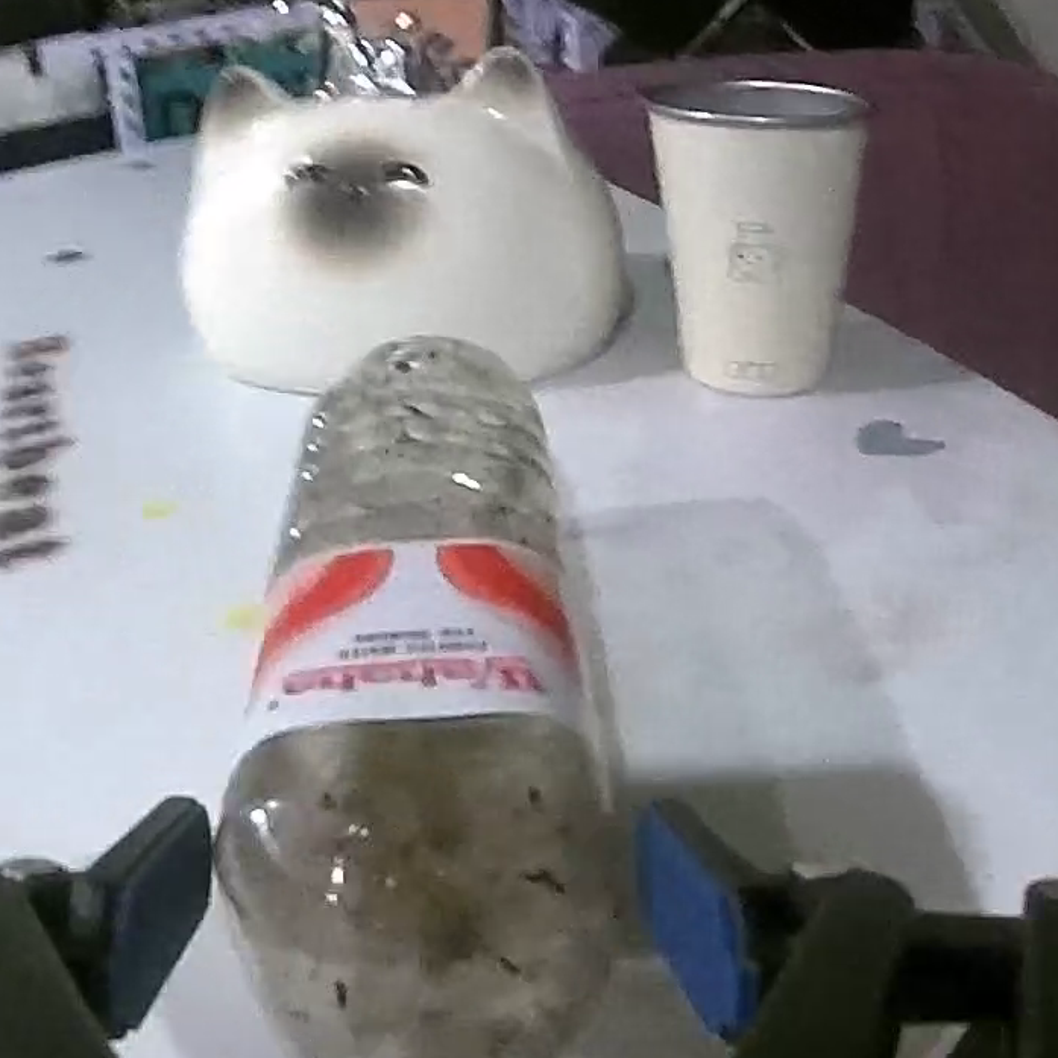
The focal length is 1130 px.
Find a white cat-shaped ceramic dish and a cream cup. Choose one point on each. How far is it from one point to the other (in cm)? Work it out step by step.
White cat-shaped ceramic dish: pixel (403, 248), depth ~ 38.7 cm
Cream cup: pixel (752, 233), depth ~ 36.4 cm
Difference across the image ~ 11.9 cm
Depth difference = 38.7 - 36.4 = 2.3 cm
Total distance = sqrt(difference across the image**2 + depth difference**2) = sqrt(11.9**2 + 2.3**2) = 12.1 cm
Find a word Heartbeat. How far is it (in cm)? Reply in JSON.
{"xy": [23, 453], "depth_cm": 41.1}
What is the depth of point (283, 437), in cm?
39.9
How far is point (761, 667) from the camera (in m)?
0.267
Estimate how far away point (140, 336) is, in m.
0.512
